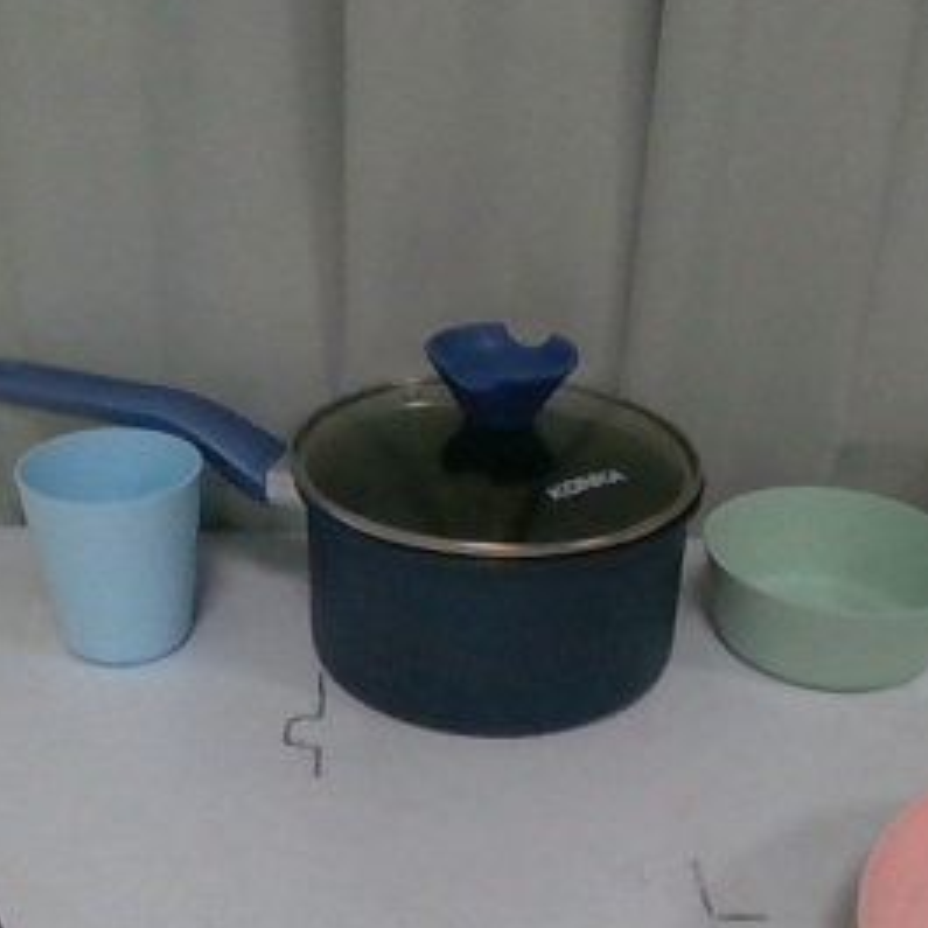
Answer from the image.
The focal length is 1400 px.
Q: Is the blue cup too wide to fit between gripper fingers opened all the way to 10 cm? Return a boolean.
A: False
Q: For horizontal centring in the photo, must the blue cup travel left or right?
A: Right
